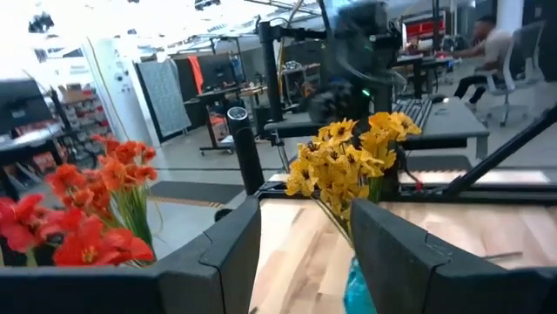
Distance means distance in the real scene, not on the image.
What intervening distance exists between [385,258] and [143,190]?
46.1 cm

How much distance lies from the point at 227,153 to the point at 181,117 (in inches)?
68.79

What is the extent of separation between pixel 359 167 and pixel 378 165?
2.1cm

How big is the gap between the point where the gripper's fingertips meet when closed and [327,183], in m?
0.186

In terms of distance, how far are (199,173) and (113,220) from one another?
3739 mm

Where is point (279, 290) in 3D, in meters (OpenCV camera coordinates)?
(-0.002, 0.238, 0.511)

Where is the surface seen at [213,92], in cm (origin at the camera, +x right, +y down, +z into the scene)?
(-107.5, -106.3, 449.7)

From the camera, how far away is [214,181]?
3.582 m

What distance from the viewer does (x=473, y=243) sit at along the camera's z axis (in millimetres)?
531

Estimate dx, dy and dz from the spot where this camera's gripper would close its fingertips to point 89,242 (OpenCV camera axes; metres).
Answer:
(-0.117, 0.027, 0.046)

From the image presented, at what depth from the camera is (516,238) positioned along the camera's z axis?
52.2cm

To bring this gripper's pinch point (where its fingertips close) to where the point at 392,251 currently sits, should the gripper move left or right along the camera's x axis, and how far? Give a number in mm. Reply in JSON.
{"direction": "right", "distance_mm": 19}

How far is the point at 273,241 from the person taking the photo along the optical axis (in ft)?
2.161

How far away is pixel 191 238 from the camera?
2414mm

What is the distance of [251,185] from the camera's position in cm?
183.1

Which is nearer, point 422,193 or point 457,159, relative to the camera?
point 422,193

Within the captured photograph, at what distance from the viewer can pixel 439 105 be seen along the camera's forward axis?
1317mm

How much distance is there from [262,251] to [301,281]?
0.445 ft

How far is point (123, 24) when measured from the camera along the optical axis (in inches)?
191.83

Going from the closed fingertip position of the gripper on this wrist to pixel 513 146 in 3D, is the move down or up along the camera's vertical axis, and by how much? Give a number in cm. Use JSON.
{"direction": "up", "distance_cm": 4.5}

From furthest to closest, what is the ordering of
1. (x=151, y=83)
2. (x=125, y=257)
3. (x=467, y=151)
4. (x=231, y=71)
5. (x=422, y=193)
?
(x=151, y=83) → (x=231, y=71) → (x=467, y=151) → (x=422, y=193) → (x=125, y=257)

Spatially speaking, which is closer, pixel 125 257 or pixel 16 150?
pixel 125 257

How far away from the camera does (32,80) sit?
2.630 meters

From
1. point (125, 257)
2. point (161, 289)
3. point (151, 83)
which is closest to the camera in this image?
point (161, 289)

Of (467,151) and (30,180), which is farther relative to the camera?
(30,180)

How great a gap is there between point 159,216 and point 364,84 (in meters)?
2.917

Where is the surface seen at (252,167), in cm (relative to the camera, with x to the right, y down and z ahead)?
(-17.9, 5.2, 179.9)
